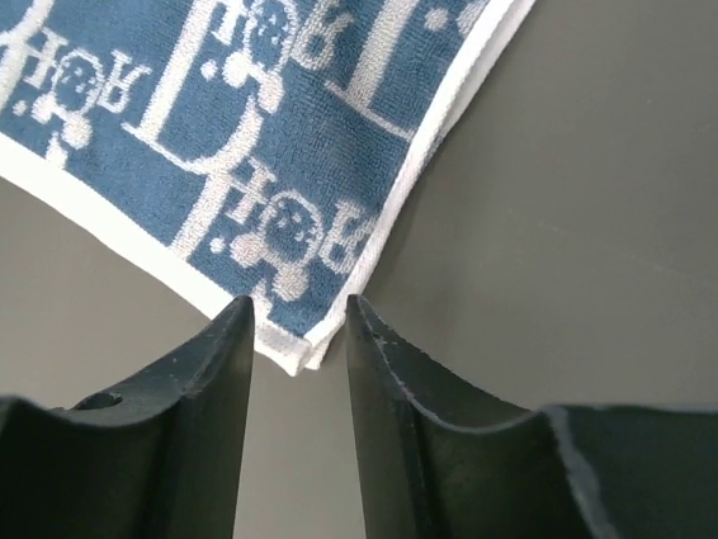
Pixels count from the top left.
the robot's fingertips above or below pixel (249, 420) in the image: Above
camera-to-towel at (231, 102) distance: 7.4 in
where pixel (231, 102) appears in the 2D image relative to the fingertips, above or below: Above
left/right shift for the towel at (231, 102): Left 1.0 in
